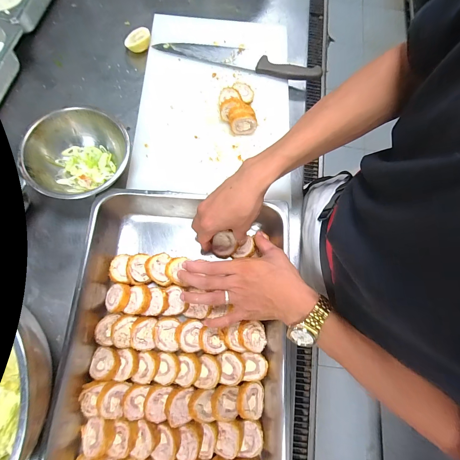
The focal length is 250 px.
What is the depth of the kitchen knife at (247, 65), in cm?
55.0
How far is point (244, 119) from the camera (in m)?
0.473
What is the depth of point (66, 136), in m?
0.408
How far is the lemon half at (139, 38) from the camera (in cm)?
55.3
